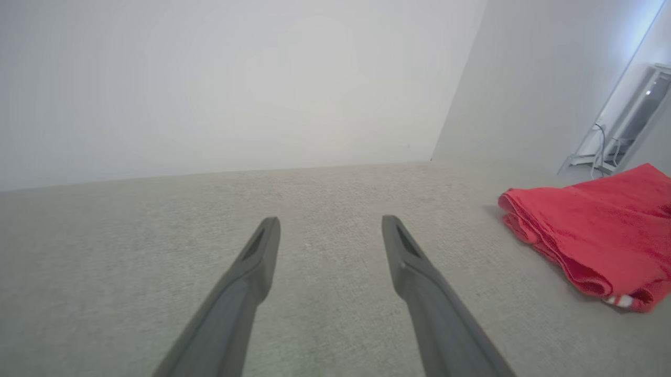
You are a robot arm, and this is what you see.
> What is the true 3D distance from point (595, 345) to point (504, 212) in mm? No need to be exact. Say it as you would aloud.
One hundred seventy-five millimetres
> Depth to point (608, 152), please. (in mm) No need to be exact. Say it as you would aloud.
One thousand three hundred seventy-four millimetres
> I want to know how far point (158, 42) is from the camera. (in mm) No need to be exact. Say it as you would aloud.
Three hundred ninety-eight millimetres
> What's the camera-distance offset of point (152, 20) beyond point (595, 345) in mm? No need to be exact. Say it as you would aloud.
One hundred eighty-six millimetres
